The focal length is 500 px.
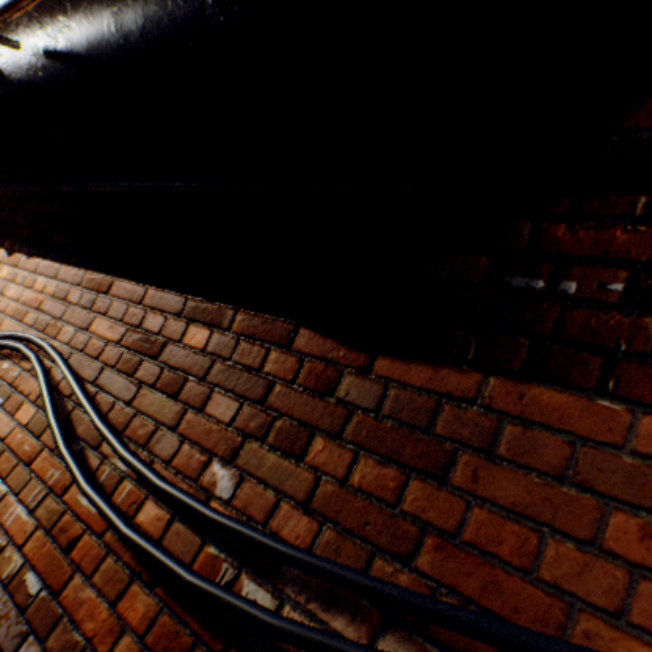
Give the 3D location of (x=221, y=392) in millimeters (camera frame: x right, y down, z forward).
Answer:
(-325, 220, 1629)

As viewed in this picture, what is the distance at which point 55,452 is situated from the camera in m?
1.95

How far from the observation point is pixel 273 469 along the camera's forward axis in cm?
135

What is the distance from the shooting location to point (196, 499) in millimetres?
1341

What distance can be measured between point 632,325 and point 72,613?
62.9 inches

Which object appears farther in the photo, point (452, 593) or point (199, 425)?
point (199, 425)

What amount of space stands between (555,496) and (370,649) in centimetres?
45

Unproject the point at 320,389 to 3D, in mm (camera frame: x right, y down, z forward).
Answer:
(-9, 183, 1397)

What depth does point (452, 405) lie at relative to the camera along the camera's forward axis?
1132mm

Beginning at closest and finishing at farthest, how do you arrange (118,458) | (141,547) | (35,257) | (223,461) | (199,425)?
(141,547)
(223,461)
(199,425)
(118,458)
(35,257)

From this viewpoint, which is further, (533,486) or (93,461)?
(93,461)

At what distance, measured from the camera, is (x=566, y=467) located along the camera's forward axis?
93cm

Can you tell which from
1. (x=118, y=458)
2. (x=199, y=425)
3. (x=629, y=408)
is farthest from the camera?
(x=118, y=458)

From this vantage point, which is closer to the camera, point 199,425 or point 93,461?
point 199,425

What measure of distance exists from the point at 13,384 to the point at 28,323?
427mm

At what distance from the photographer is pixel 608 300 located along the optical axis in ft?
3.24

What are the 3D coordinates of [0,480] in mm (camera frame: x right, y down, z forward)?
(-1239, 604, 2015)

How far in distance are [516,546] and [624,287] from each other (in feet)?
1.84

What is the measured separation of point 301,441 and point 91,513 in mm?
791

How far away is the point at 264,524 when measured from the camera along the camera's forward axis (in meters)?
1.27

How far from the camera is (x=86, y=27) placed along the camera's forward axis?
1307mm

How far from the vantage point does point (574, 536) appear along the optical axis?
0.87 metres

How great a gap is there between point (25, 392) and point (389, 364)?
185 centimetres
